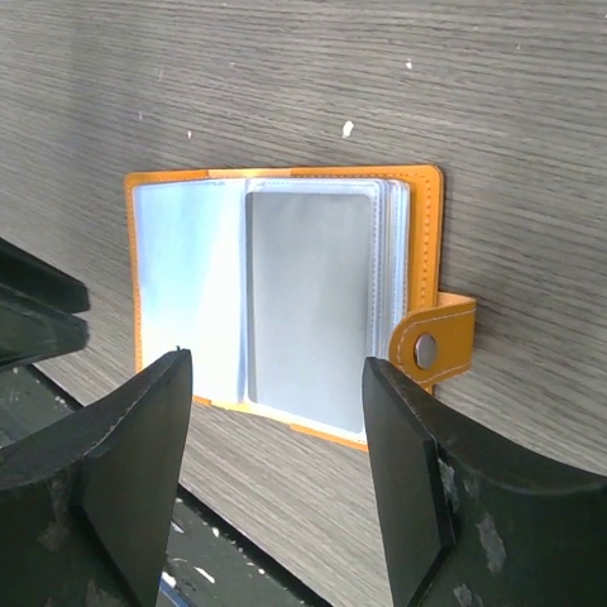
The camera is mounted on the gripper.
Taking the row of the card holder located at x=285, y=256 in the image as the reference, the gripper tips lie below it.
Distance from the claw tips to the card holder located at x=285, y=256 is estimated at 2.6 inches.
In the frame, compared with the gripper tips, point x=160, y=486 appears lower.
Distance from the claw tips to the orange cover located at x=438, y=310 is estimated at 2.0 inches.
